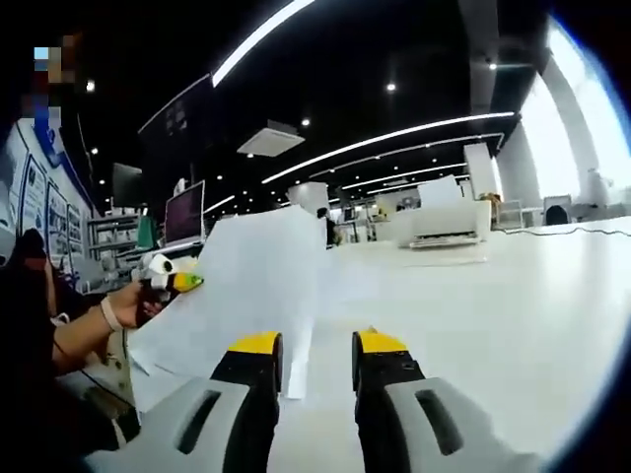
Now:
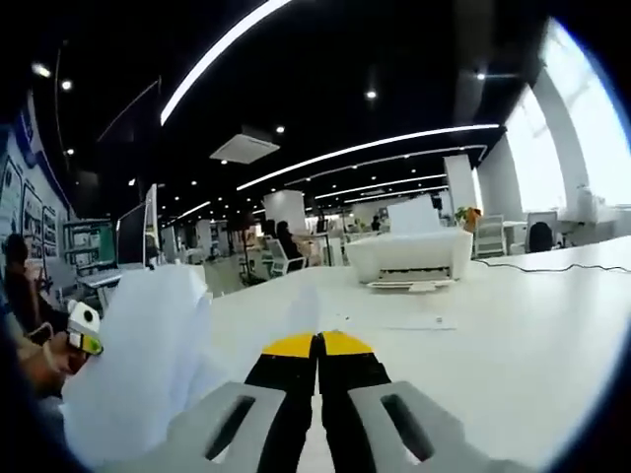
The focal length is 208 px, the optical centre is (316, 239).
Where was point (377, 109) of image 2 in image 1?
[396, 101]
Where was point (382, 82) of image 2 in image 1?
[400, 75]
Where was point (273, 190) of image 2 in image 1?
[298, 182]
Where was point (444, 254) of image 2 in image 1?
[469, 221]
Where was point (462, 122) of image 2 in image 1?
[479, 111]
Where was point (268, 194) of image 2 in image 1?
[293, 187]
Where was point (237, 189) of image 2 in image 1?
[261, 183]
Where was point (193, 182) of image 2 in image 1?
[219, 177]
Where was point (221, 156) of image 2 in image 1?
[247, 150]
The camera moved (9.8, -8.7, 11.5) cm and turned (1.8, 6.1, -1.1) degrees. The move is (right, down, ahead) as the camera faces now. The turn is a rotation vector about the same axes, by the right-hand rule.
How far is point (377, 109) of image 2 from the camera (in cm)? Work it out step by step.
Match in image 1: (396, 101)
Lens distortion: too large to triangulate
Estimated depth ~ 287.3 cm
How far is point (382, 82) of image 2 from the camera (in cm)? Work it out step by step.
Match in image 1: (400, 75)
Lens distortion: too large to triangulate
Estimated depth ~ 217.1 cm
